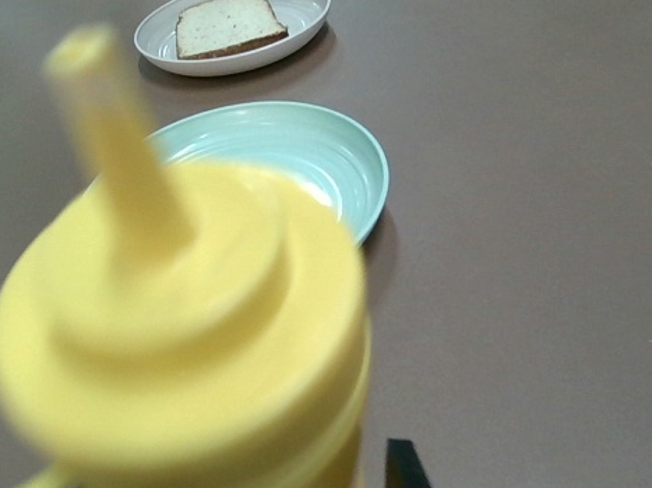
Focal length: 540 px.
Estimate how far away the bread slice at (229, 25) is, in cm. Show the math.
True size ≈ 10.0 cm
Opposite edges: (176, 37), (274, 15)
Size in pixels = sqrt((274 - 176)^2 + (37 - 15)^2) = 100 px
Distance from the camera = focal length * true size / size in pixels = 540 * 10.0 / 100 = 54.0 cm
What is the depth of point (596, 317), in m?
0.26
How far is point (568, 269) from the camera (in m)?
0.28
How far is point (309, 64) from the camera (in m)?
0.49
